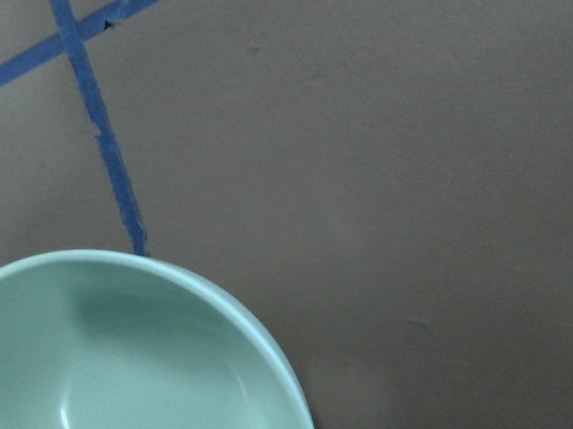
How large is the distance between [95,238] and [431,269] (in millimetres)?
149

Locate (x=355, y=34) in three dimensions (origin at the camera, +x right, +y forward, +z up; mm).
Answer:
(26, 186, 68)

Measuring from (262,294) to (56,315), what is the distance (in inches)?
3.24

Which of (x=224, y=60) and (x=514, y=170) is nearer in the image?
(x=514, y=170)

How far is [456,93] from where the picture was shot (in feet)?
0.587

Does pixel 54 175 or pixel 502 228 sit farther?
pixel 54 175

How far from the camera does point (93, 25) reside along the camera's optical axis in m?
0.217

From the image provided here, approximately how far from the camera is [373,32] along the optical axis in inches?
7.27

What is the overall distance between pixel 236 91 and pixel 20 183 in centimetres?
12.0

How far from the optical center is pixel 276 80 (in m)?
0.197

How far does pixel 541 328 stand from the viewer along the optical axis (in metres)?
0.180

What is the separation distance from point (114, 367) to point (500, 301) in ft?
0.502

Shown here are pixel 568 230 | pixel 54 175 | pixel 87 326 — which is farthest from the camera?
pixel 54 175

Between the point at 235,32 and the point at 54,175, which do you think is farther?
the point at 54,175

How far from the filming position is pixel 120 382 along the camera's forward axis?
204mm

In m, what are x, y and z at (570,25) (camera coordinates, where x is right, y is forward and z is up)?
(0.095, 0.167, 0.064)

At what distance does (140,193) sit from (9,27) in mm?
106

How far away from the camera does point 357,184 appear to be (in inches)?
7.58

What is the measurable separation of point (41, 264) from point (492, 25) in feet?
0.602

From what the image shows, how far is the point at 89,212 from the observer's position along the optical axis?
22.8cm

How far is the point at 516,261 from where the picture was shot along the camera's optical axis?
0.180m

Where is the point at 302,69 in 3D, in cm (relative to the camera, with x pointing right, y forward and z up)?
(0.6, 19.3, 5.7)

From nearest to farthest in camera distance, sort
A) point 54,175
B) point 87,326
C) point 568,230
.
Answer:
point 568,230 < point 87,326 < point 54,175
